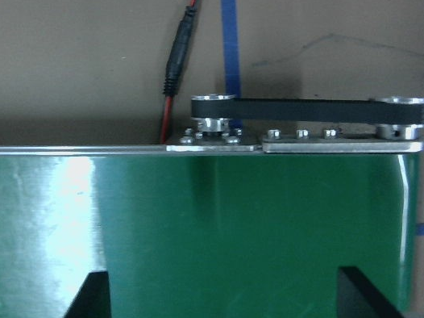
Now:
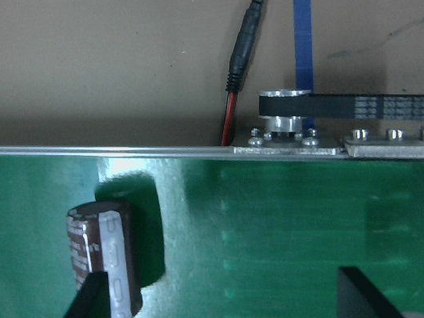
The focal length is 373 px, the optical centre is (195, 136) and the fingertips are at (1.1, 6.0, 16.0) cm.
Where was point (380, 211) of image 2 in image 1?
[295, 201]
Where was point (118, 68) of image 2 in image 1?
[60, 71]
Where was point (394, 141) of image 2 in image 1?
[301, 139]
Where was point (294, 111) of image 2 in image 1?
[222, 113]
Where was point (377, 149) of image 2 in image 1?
[286, 146]
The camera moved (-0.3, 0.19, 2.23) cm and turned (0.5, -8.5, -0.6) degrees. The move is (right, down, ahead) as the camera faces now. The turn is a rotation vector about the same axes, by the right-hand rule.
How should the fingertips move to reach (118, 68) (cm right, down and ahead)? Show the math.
Match in image 1: (60, 71)
Lens distortion: small
With the camera's turn undone = (60, 71) rotated by (-0.5, 8.5, 0.6) degrees = (121, 76)
Shift in y = 76 − 68 = 8 px, too small to triangulate
Depth by eye ≈ 25.0 cm
Right of the camera = (x − centre x) × depth / focal length = (118 − 195) × 25.0 / 373 = -5.2 cm
Down from the camera = (y − centre y) × depth / focal length = (68 − 136) × 25.0 / 373 = -4.6 cm
From the fingertips = (right, down, depth) − fingertips = (-5.2, -4.6, 25.0) − (1.1, 6.0, 16.0) = (-6.3, -10.6, 9.0) cm
Between the fingers? no
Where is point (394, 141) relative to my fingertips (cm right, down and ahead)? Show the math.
Match in image 1: (301, 139)
Lens distortion: small
With the camera's turn undone = (301, 139) rotated by (-0.5, 8.5, 0.6) degrees = (364, 144)
Shift in x = 364 − 394 = -30 px
Pixels from centre = 364 − 195 = 169 px
Depth = (focal length × move right − pixels from centre × move ahead) / shift = (373 × (-0.3) − 169 × 2.23) / (-30) = (-111.9 − 376.87) / (-30) = -488.77 / (-30) = 16.3 cm
Right of the camera = (x − centre x) × depth / focal length = (394 − 195) × 16.3 / 373 = 8.7 cm
Down from the camera = (y − centre y) × depth / focal length = (141 − 136) × 16.3 / 373 = 0.2 cm
From the fingertips = (right, down, depth) − fingertips = (8.7, 0.2, 16.3) − (1.1, 6.0, 16.0) = (7.6, -5.8, 0.3) cm
Between the fingers? no
